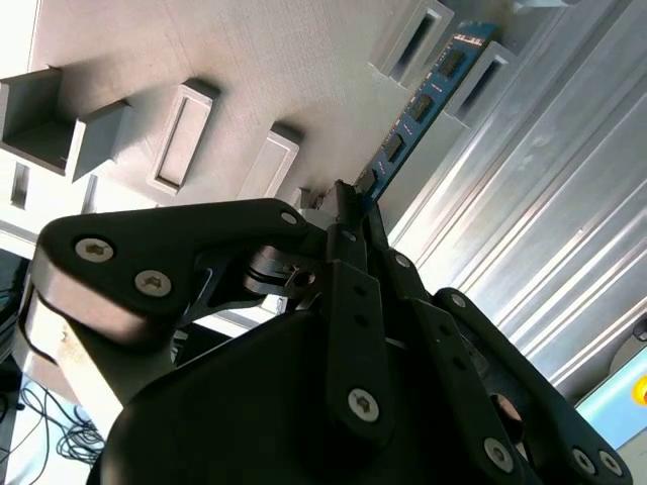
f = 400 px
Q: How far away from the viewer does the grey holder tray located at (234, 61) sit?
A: 19.2 cm
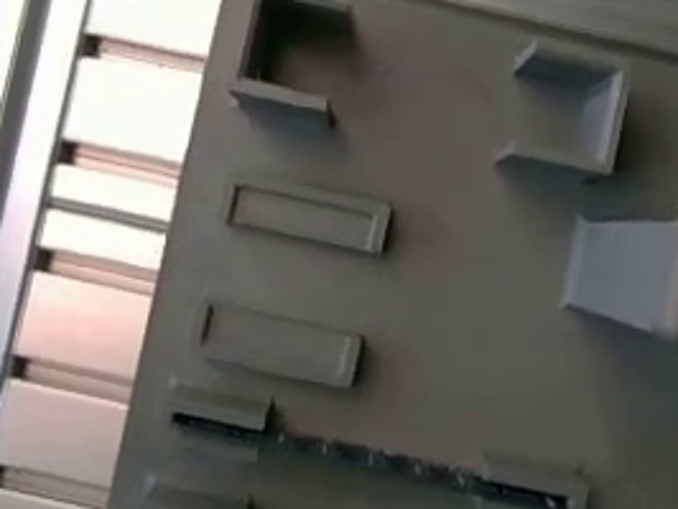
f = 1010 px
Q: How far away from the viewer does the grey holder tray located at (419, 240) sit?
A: 35.8 cm
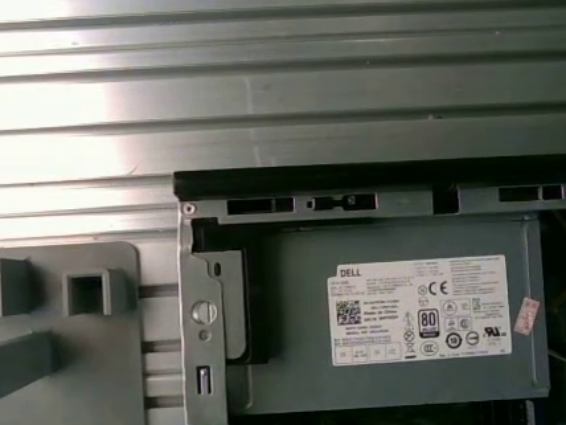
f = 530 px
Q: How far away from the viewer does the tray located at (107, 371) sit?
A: 35.5 cm
